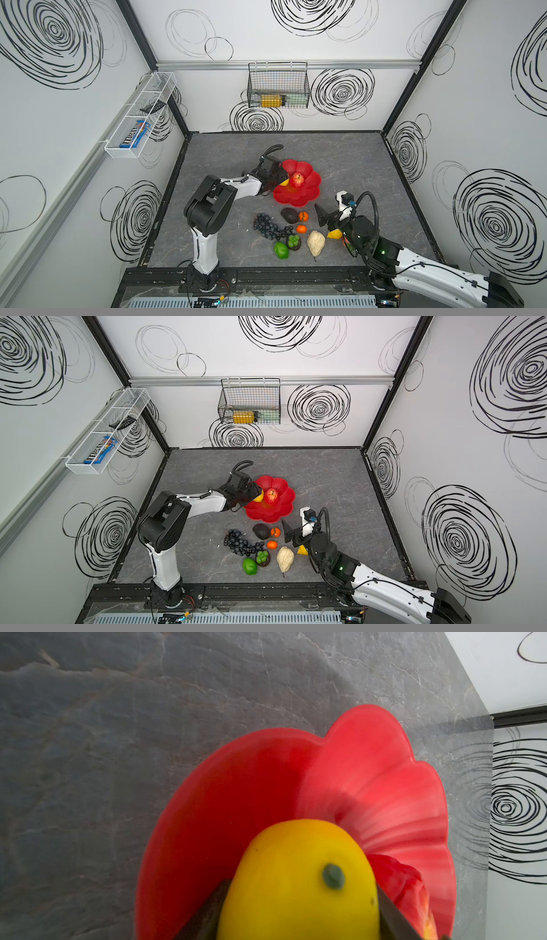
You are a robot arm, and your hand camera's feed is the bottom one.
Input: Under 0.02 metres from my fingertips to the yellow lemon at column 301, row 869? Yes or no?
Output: No
